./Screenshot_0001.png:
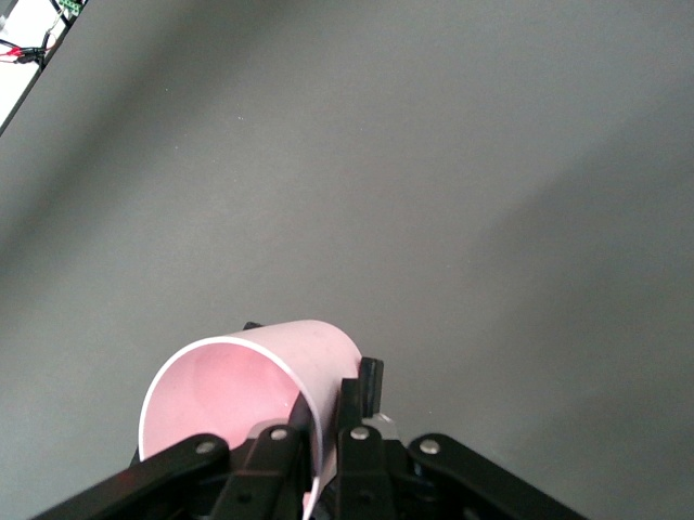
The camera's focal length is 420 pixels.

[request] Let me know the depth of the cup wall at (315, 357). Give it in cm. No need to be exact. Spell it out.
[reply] Fifteen centimetres
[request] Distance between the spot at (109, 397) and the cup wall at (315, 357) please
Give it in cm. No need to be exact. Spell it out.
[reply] Sixty-nine centimetres
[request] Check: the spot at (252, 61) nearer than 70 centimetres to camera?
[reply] Yes
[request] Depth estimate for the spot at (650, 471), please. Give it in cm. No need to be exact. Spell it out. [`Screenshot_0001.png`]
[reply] Fifty-seven centimetres
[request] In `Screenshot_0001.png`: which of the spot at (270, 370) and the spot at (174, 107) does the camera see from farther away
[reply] The spot at (174, 107)
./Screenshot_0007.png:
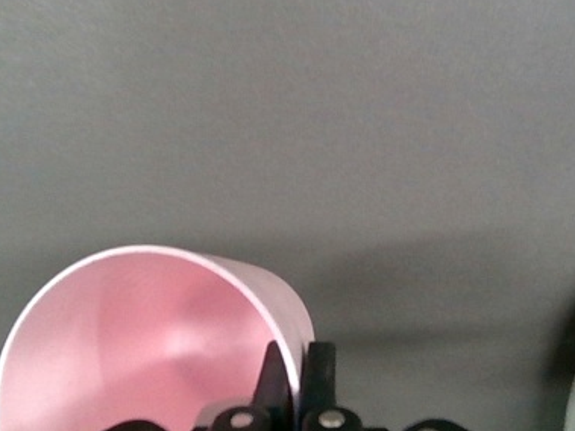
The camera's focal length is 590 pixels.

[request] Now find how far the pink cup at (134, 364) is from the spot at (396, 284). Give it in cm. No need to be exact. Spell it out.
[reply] Thirteen centimetres
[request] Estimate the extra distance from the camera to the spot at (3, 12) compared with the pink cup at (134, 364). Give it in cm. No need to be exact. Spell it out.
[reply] Eight centimetres
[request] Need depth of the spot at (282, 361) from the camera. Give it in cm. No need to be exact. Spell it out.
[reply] Fifteen centimetres
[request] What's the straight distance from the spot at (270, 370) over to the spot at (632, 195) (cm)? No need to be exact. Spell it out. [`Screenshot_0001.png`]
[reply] Forty-nine centimetres
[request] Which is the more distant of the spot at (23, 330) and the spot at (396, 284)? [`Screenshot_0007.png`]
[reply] The spot at (396, 284)
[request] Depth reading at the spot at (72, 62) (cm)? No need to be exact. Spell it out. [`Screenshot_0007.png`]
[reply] Twenty-seven centimetres
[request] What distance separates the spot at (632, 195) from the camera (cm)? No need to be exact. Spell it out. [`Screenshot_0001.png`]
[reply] Fifty centimetres
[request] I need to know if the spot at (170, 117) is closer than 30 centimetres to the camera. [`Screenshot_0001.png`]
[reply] No
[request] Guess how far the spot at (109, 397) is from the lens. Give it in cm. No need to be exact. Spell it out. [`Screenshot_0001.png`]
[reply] Sixty-nine centimetres
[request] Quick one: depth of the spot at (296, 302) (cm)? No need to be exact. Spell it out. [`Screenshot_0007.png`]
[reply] Twenty centimetres
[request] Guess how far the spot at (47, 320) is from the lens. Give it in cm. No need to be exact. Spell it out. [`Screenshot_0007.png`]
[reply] Seventeen centimetres
